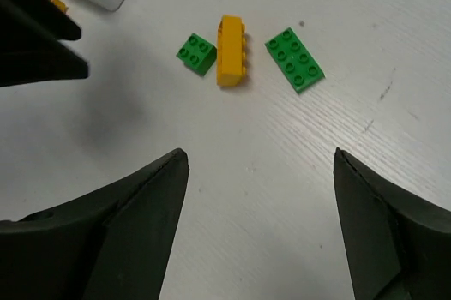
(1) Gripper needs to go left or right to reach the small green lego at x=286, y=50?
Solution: Pretty sure it's right.
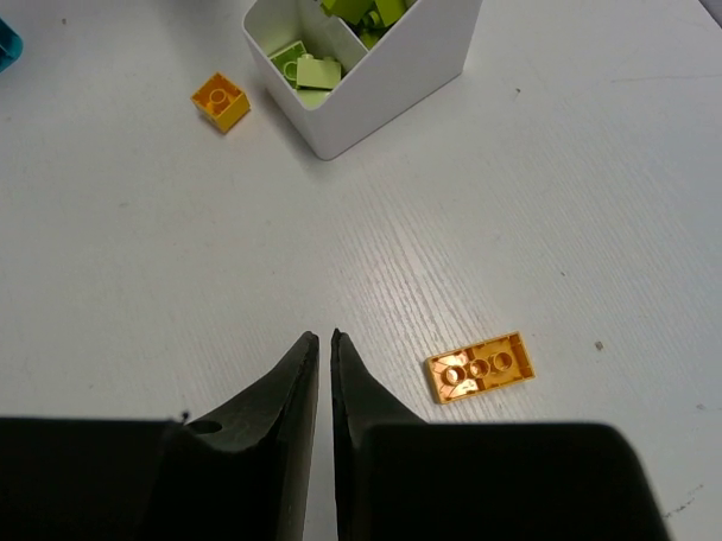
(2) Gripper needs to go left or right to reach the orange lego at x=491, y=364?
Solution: Pretty sure it's right.
